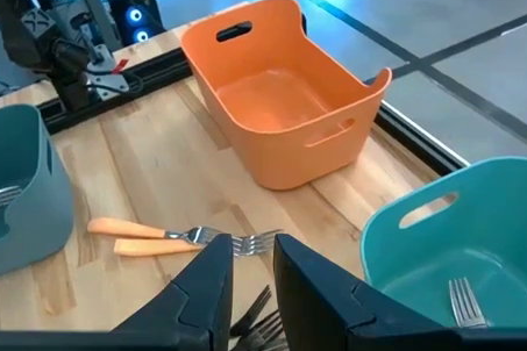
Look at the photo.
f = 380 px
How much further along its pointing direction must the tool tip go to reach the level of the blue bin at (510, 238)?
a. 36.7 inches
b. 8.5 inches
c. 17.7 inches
b.

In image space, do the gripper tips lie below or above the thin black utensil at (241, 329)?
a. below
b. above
b.

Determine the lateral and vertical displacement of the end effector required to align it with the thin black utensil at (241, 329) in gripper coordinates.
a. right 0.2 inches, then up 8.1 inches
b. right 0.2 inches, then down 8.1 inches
b.

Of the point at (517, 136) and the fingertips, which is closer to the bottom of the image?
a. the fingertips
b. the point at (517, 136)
a.

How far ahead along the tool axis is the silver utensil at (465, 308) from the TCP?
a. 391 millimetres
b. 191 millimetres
b.

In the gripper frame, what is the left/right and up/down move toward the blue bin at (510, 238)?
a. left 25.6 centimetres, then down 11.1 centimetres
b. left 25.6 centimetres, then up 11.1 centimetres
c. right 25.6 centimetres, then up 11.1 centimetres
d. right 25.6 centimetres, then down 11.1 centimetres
d.

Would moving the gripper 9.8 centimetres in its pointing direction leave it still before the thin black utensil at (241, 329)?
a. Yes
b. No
a.

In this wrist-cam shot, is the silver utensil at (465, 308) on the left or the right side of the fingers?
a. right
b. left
a.

